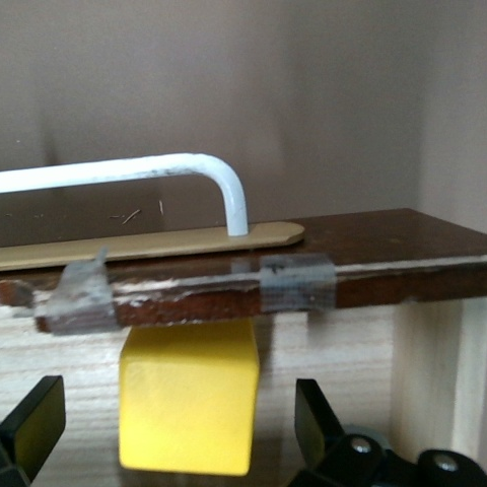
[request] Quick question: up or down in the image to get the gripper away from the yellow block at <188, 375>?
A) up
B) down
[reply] B
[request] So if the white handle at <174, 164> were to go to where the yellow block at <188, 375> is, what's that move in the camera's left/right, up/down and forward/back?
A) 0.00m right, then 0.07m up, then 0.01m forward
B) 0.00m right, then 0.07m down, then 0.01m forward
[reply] B
